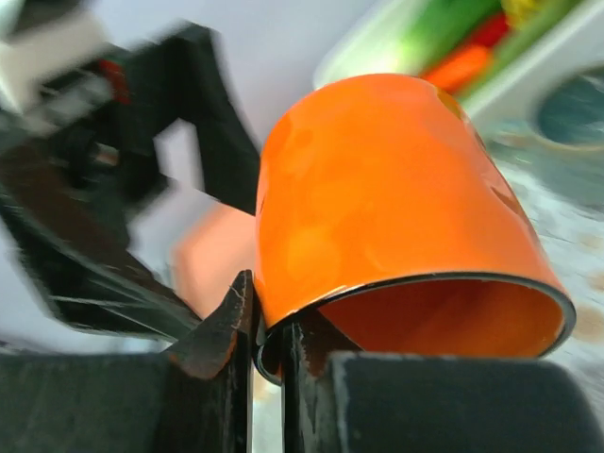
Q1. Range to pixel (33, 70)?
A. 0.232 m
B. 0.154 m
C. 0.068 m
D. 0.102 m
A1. B

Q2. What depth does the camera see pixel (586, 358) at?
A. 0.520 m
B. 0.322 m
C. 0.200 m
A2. B

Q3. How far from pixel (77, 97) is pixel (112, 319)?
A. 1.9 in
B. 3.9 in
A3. B

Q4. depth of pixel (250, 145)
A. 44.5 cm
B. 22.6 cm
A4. B

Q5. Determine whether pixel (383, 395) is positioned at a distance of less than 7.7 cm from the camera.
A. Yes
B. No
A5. A

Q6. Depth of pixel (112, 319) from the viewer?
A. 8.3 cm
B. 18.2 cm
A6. B

